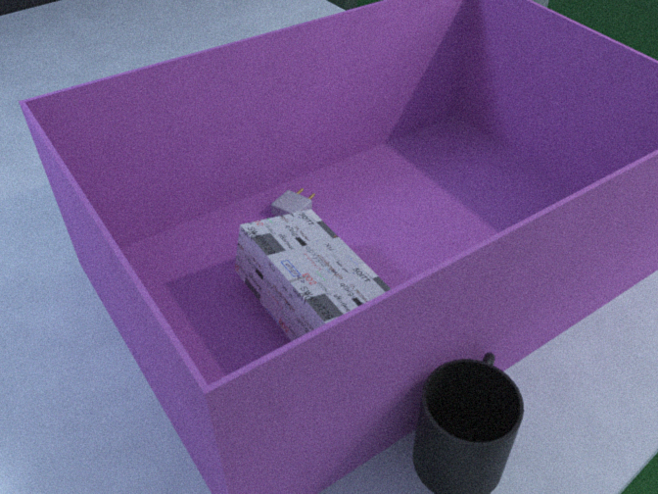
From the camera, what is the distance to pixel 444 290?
494 mm

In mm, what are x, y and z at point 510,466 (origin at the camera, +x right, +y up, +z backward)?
(168, -202, -595)

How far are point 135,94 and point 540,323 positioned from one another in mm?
483

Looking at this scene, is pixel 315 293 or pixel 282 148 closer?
pixel 315 293

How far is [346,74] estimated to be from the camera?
2.772 feet

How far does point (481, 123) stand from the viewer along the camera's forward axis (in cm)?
98.2

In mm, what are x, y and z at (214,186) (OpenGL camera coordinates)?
(-144, 76, -832)

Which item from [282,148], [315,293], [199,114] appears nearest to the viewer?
[315,293]

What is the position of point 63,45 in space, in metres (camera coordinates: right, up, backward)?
(-0.476, 0.361, -1.194)

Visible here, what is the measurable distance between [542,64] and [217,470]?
645 millimetres

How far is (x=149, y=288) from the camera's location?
29.78 inches

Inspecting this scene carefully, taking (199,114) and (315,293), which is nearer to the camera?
(315,293)

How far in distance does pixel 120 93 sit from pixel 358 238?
320mm

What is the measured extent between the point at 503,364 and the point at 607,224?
17.3 cm

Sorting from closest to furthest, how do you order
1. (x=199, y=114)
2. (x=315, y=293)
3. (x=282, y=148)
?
(x=315, y=293)
(x=199, y=114)
(x=282, y=148)

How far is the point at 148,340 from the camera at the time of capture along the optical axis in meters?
0.53

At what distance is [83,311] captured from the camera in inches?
29.00

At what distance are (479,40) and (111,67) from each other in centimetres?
62.7

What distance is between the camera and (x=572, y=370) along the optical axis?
67.1cm

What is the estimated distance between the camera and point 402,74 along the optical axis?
90.4 centimetres

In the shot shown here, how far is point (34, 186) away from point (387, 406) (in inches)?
23.71

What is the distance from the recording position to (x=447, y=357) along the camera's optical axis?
1.869ft
